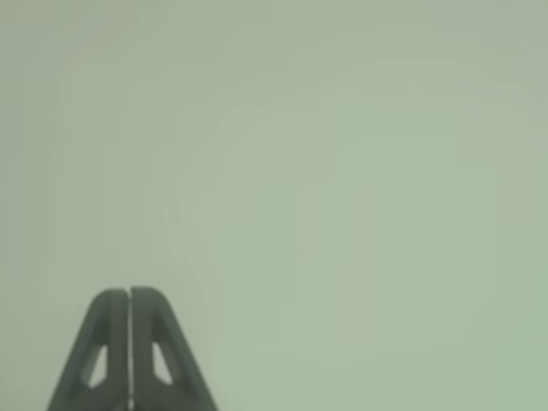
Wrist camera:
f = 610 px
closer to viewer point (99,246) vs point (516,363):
point (99,246)
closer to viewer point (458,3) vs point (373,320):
point (458,3)
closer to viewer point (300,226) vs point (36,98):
point (36,98)
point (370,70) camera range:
0.65 metres
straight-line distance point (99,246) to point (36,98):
0.19 metres
